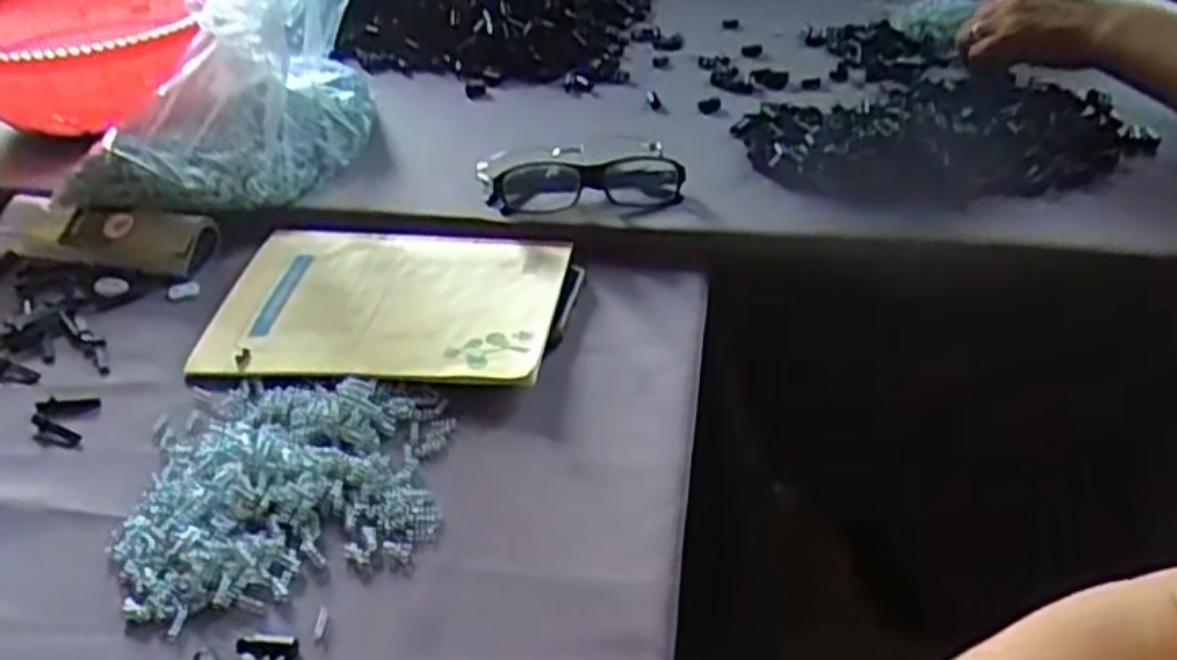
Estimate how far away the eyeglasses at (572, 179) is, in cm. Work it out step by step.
Edge pixels: (490, 189), (686, 178)
Actual size ≈ 13.2 cm
Size in pixels = √((686 - 490)² + (189 - 178)²) = 196 px
Focal length ≈ 930 px
Depth = focal length · actual size / size in pixels = 930 · 13.2 / 196 = 62.6 cm
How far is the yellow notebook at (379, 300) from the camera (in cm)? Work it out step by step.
Edge pixels: (220, 305), (567, 314)
Actual size ≈ 21.1 cm
Size in pixels = √((567 - 220)² + (314 - 305)²) = 347 px
Depth = focal length · actual size / size in pixels = 930 · 21.1 / 347 = 56.6 cm
